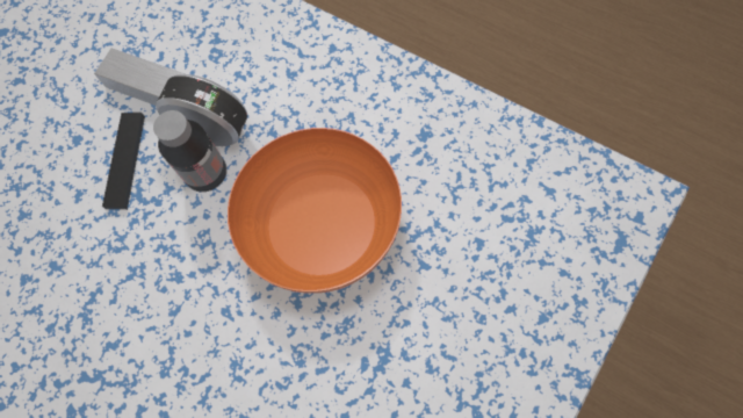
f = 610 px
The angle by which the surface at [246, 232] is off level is 58°.
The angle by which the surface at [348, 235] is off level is 0°.
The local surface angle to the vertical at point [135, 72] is 90°.
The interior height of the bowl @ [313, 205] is 5 centimeters.
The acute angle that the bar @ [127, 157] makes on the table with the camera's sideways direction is 88°.
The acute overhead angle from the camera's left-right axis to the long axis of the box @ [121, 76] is 23°.
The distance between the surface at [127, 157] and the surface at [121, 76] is 9 centimeters.
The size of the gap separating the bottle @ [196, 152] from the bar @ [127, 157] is 5 centimeters.
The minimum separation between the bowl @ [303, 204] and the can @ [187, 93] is 4 centimeters.
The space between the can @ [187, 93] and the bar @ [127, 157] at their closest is 4 centimeters.
